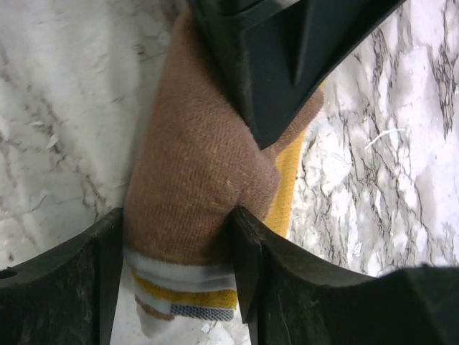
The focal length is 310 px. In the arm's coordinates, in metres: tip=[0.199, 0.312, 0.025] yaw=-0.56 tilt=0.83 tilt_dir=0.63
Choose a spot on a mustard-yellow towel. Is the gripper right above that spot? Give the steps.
Mustard-yellow towel: pixel (195, 159)
Where the gripper would land: (178, 213)
Gap right in the picture ≈ -0.002 m
Gap up in the picture ≈ 0.028 m
Picture right, in the arm's axes = (cos(yaw), sin(yaw)) = (cos(-0.56), sin(-0.56)) = (0.847, -0.531)
Picture up, in the arm's axes = (-sin(yaw), cos(yaw)) = (0.531, 0.847)
Move = gap right * picture right + gap up * picture up = -0.002 * (0.847, -0.531) + 0.028 * (0.531, 0.847) = (0.013, 0.025) m
Goal = tip + move = (0.199, 0.312) + (0.013, 0.025) = (0.212, 0.337) m
Length of the move = sqrt(0.013^2 + 0.025^2) = 0.028 m
Lined up (within 0.02 m)? 0.028 >= 0.02, so no
